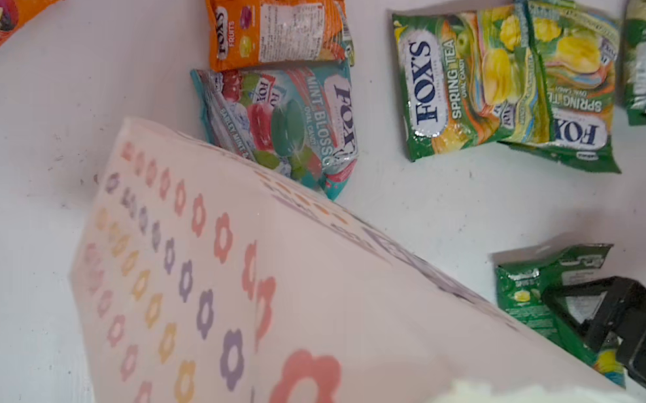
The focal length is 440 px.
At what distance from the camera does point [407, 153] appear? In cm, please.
~47.3 centimetres.
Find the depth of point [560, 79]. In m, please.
~0.509 metres.
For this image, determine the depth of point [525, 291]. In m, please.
~0.505 metres.
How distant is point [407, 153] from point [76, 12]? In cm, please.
~34.1 centimetres.
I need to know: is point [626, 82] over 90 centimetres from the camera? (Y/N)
N.
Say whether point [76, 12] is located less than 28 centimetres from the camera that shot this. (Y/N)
N.
